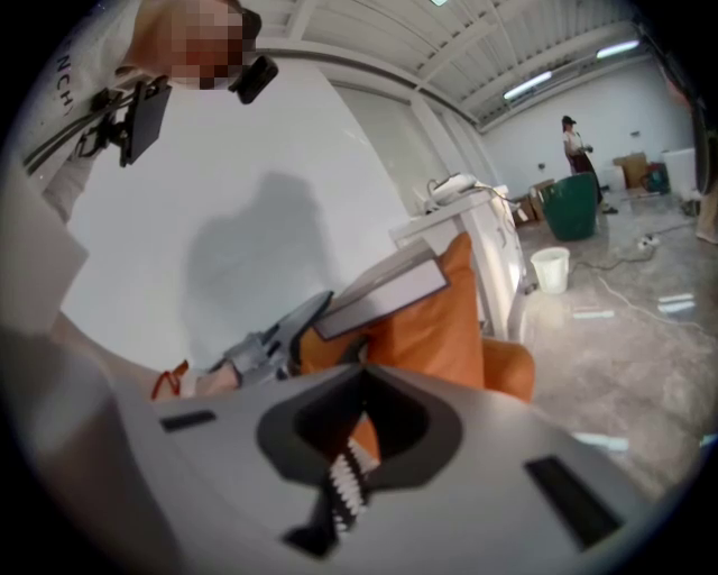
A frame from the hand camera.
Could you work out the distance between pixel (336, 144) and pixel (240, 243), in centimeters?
~82.9 cm
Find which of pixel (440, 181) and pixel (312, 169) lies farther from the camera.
Pixel (440, 181)
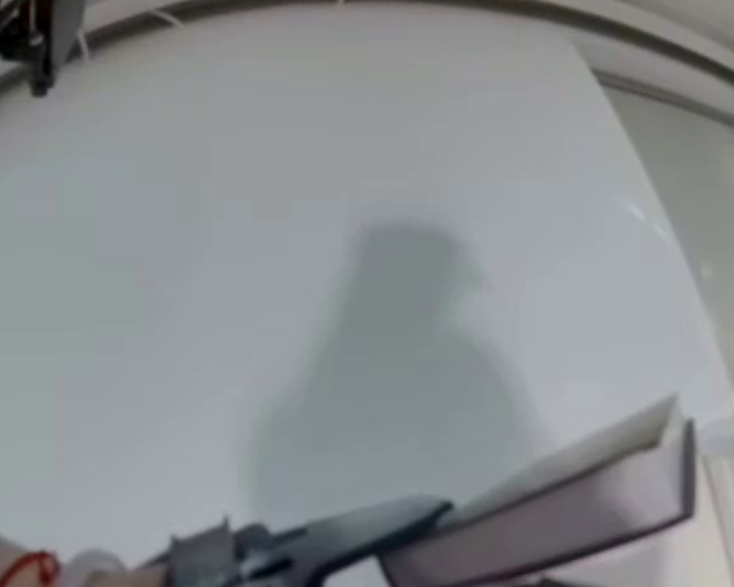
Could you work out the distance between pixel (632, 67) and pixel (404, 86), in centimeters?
~142.6 cm
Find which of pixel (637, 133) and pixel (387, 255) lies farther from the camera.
Pixel (637, 133)
